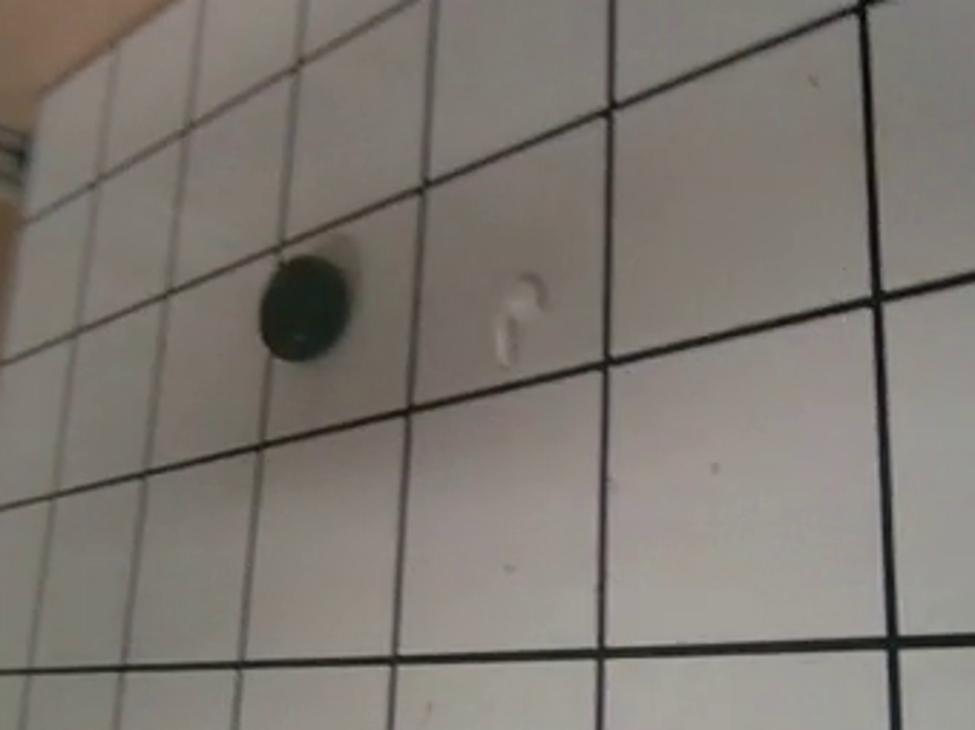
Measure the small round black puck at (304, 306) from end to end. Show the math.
Real size ≈ 4.7 cm
Edges: (304, 257), (304, 360)
Size in the image = 360 - 257 = 103 px
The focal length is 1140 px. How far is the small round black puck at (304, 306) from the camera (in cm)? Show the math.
Depth = focal length * real size / size in the image = 1140 * 4.7 / 103 = 52.0 cm
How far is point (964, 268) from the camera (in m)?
0.317
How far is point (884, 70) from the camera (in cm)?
34.7
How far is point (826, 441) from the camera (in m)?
0.335
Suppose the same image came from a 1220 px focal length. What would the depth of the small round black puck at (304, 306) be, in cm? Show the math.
Depth = focal length * real size / size in the image = 1220 * 4.7 / 103 = 55.7 cm
